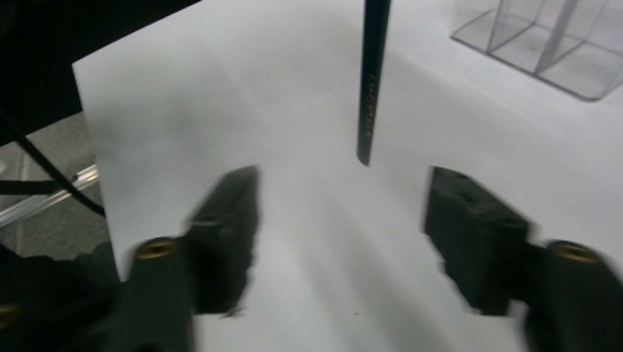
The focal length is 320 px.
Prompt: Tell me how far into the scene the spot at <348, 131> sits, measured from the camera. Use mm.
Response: about 244 mm

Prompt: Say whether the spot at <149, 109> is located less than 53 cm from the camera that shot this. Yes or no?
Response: yes

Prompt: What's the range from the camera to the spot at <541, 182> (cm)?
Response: about 18.9 cm

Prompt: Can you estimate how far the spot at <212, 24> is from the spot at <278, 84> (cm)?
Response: about 16.3 cm

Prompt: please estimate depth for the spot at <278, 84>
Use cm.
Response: about 29.4 cm

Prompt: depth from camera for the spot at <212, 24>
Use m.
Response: about 0.386 m

